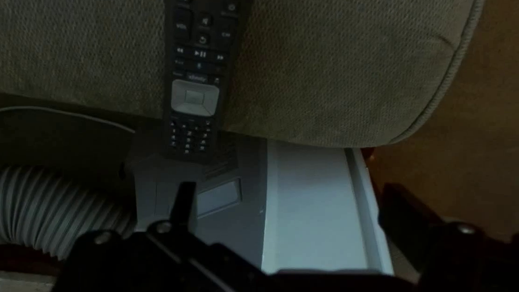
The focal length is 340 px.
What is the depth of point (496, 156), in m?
1.154
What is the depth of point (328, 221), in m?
0.337
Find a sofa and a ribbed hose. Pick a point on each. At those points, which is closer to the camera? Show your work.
Sofa: pixel (341, 67), depth ~ 26.0 cm
Ribbed hose: pixel (28, 207), depth ~ 50.2 cm
Compare the depths: 26.0 < 50.2
Closer: sofa
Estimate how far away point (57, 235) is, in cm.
51.4
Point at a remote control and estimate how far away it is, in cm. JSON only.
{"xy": [201, 72], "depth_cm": 22.8}
